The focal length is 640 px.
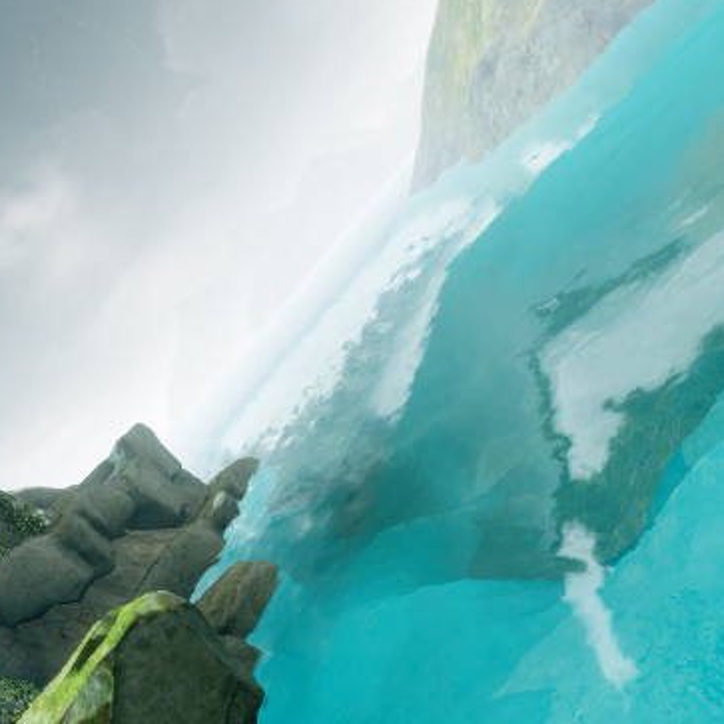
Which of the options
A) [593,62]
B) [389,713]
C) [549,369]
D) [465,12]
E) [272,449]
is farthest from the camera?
[272,449]

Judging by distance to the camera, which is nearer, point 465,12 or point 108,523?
point 108,523

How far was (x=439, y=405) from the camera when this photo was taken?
3814cm

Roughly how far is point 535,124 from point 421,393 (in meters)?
15.9

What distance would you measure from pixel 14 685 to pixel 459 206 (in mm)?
47523

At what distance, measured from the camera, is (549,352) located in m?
29.2

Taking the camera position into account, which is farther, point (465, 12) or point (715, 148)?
point (465, 12)

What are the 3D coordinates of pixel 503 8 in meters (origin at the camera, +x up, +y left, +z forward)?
(20.72, -8.49, 40.96)

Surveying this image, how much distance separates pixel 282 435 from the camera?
71705mm

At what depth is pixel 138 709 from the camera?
7.71 m

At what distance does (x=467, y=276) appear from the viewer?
4090 centimetres

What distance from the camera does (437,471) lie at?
30.5 metres

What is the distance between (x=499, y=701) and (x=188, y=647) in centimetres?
420

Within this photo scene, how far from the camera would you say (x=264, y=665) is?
38.5 feet

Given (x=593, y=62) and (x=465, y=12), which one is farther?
(x=465, y=12)

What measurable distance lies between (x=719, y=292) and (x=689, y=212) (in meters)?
3.48

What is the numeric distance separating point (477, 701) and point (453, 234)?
1960 inches

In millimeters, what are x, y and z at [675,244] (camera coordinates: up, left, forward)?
(4179, -11586, 24229)

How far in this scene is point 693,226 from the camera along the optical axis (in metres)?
24.0

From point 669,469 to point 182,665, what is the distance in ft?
26.6

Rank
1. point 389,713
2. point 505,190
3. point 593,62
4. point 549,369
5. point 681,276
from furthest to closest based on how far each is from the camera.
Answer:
point 505,190, point 593,62, point 549,369, point 681,276, point 389,713

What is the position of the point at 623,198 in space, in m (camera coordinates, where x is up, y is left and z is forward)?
(6.63, -10.93, 27.64)

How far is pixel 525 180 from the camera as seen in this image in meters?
36.0
